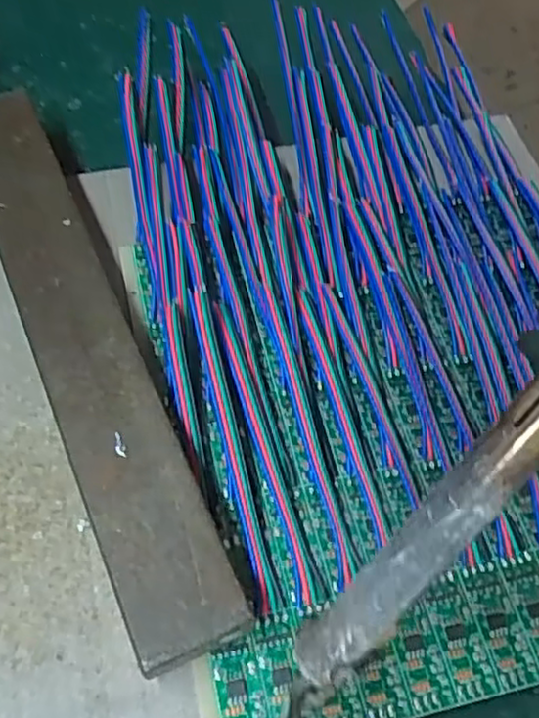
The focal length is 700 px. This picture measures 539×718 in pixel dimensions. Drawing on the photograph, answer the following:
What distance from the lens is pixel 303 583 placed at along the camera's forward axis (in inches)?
7.67

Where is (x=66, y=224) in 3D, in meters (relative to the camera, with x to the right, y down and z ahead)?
(-0.067, -0.044, 0.228)

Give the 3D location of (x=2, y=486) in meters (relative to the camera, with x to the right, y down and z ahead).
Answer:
(-0.077, 0.037, 0.202)

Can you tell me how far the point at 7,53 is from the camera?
299mm

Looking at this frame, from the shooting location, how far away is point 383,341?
0.767 ft

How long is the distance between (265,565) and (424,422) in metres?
0.07

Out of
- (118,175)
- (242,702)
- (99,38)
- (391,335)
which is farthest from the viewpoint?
(99,38)

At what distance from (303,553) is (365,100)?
0.18 meters

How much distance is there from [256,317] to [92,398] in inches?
2.49

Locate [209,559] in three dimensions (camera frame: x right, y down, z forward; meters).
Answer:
(-0.015, 0.050, 0.178)

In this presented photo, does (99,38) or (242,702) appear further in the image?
(99,38)

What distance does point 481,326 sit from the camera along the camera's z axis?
239 millimetres

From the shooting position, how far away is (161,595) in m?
0.17

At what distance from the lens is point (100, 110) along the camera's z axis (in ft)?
0.95

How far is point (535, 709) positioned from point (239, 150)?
199mm

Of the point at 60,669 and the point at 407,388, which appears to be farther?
the point at 407,388

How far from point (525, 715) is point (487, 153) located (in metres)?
0.19

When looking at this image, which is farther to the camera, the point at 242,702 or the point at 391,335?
the point at 391,335

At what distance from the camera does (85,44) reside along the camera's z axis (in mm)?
307

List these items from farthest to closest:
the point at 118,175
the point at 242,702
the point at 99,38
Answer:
the point at 99,38, the point at 118,175, the point at 242,702

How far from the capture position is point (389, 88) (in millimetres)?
284

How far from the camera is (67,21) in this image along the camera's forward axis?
1.024ft

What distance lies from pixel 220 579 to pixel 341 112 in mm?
181
